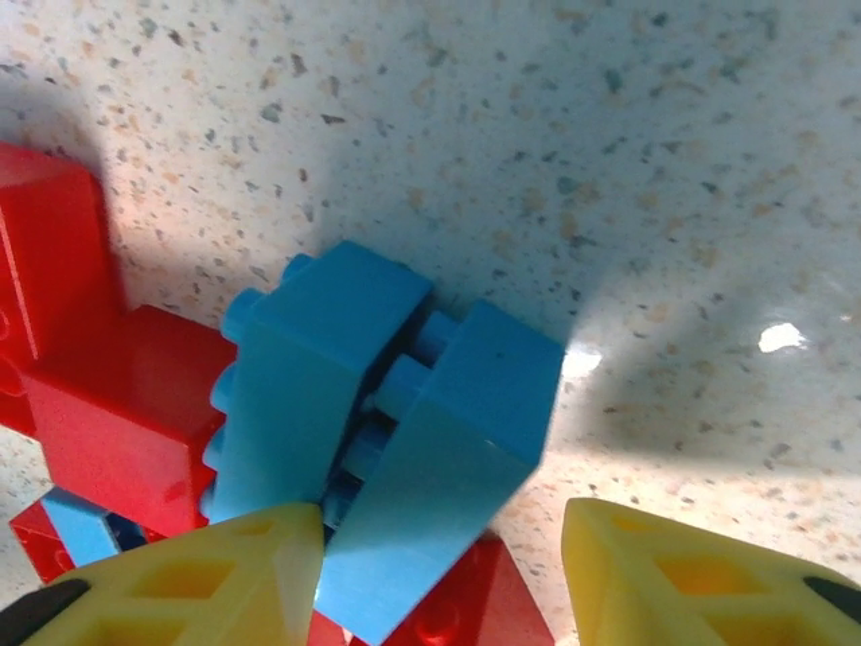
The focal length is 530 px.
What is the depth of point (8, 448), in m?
0.180
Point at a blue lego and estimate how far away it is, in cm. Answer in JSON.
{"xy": [471, 393], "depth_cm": 7.5}
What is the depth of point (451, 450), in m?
0.074
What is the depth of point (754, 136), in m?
0.072
